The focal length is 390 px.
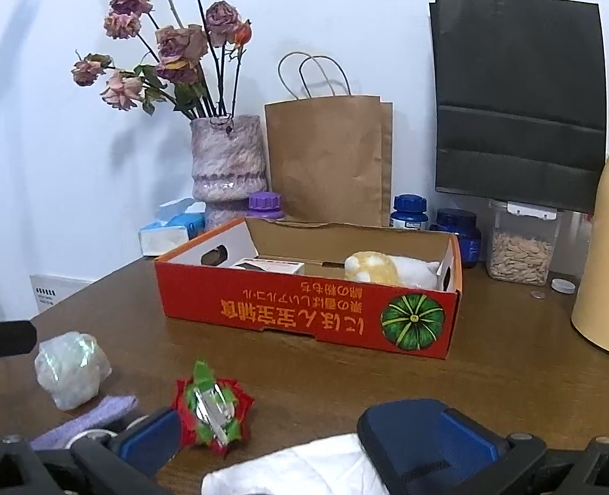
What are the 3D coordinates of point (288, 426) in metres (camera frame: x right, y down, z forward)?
(-0.012, 0.130, 0.266)

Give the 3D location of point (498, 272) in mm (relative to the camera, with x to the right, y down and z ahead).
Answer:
(293, 29, 541)

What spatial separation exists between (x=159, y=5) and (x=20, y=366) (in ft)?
2.520

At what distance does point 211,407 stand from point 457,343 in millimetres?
258

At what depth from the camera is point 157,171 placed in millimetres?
836

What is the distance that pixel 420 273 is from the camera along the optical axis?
1.504ft

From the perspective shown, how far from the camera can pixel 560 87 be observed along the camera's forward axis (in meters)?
0.428

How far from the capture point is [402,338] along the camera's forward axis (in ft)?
1.146

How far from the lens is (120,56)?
787mm

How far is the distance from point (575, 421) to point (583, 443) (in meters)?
0.027

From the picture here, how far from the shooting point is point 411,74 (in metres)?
0.605

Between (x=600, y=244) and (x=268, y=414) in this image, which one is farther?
(x=600, y=244)

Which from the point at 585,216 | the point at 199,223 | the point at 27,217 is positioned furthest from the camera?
the point at 27,217

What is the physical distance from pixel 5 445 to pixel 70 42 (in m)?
1.136

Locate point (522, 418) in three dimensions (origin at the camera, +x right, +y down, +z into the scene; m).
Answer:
(0.177, 0.130, 0.256)

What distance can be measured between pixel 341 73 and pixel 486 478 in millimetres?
685

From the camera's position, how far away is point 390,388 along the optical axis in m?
0.306

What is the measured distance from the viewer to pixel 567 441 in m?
0.223

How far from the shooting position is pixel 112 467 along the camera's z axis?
0.208 ft

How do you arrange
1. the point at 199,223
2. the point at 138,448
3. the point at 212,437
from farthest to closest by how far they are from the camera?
1. the point at 199,223
2. the point at 212,437
3. the point at 138,448

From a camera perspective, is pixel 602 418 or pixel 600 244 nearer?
pixel 602 418

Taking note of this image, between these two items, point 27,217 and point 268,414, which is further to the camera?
point 27,217

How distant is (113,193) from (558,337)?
37.86 inches
